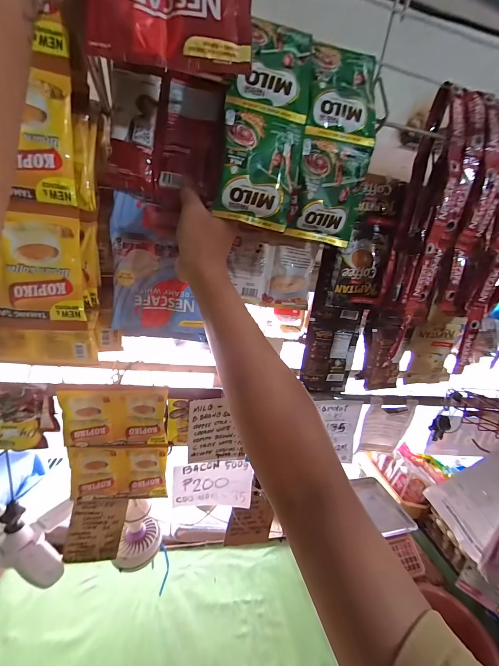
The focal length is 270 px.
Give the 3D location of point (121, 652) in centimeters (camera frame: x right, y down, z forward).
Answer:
(-37.6, 93.8, 80.2)

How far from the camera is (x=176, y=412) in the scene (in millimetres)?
460

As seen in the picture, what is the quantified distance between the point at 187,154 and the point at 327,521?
1.281ft

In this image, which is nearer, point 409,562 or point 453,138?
point 453,138

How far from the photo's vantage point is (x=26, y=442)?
0.42 metres

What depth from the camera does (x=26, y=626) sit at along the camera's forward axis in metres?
0.81

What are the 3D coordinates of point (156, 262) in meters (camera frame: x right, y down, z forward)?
(-0.126, -0.094, 0.367)

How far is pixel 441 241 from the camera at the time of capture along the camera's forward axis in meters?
0.36

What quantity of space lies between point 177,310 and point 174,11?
284mm

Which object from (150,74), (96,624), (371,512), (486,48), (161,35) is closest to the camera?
(161,35)

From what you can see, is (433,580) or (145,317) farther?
(433,580)

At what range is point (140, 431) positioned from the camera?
0.45 m

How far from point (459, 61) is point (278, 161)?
20.38 inches

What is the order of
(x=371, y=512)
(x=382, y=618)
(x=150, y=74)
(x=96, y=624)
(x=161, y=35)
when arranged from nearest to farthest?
(x=382, y=618) < (x=161, y=35) < (x=150, y=74) < (x=96, y=624) < (x=371, y=512)

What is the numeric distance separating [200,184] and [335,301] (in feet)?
0.83

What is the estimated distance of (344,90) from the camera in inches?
11.34

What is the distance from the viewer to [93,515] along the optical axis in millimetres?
701

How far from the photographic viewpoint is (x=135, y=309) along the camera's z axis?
1.217ft

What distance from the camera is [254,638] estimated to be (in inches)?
34.09

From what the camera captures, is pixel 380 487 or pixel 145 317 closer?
pixel 145 317

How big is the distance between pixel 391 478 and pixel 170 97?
145.0 cm

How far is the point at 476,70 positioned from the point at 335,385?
60.5 cm

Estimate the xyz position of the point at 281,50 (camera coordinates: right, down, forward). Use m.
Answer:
(0.032, -0.284, 0.274)
